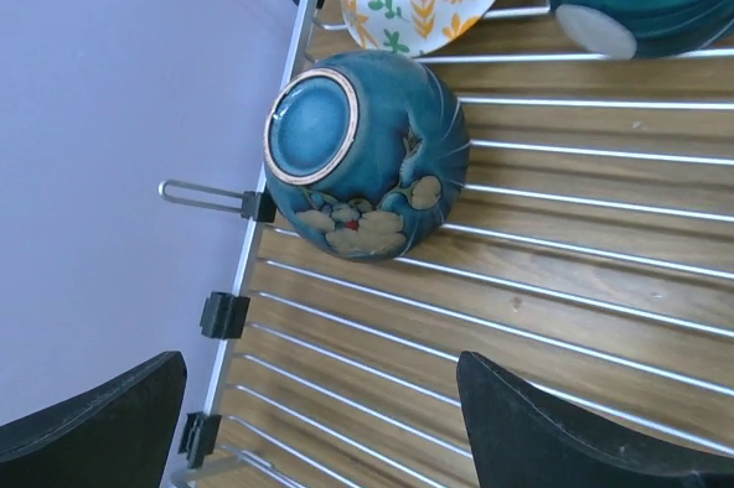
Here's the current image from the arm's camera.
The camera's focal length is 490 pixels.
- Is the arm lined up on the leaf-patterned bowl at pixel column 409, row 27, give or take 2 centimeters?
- no
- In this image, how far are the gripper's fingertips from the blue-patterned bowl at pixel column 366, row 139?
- Roughly 13.1 centimeters.
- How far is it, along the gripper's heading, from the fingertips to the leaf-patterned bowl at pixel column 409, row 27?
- Still 21.4 centimeters.
